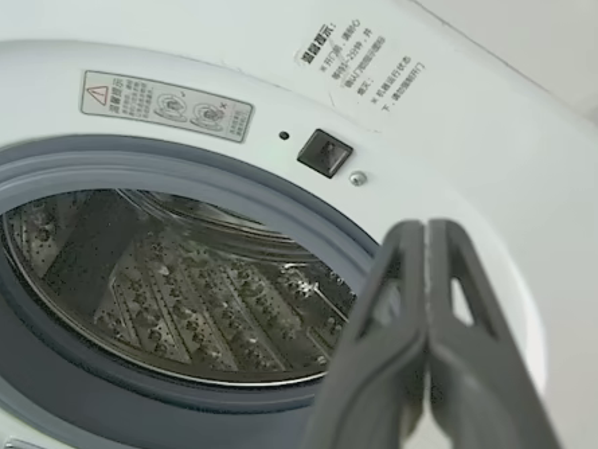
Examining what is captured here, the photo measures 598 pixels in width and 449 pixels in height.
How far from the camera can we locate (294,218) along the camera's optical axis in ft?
1.233

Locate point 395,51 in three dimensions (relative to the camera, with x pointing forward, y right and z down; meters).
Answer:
(0.280, 0.041, -0.075)

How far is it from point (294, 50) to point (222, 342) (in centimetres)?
60.0

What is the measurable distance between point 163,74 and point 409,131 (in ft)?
0.399

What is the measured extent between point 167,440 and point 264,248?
0.378 m

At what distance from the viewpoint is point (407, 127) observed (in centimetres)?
30.2

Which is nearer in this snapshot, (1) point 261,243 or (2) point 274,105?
(2) point 274,105

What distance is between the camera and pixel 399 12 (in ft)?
0.878

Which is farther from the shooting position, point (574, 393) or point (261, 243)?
point (261, 243)

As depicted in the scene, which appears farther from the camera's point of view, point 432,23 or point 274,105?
point 274,105

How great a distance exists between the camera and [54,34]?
0.305m

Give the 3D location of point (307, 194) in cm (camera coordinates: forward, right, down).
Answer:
(36.8, 0.5, -1.7)

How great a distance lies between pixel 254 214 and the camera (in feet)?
1.233

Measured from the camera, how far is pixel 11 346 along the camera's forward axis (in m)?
0.551

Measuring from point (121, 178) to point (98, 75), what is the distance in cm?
6.2

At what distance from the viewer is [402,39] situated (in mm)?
275

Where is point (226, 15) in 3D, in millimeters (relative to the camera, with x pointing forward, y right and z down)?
(283, -30, -88)

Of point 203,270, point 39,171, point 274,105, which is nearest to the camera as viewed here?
point 274,105

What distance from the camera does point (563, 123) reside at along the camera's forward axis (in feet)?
0.941

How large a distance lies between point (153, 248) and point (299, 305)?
0.200 metres

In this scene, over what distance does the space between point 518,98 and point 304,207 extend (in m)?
0.138

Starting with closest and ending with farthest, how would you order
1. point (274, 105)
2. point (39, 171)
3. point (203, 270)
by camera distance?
point (274, 105) < point (39, 171) < point (203, 270)

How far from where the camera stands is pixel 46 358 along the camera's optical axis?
1.916ft
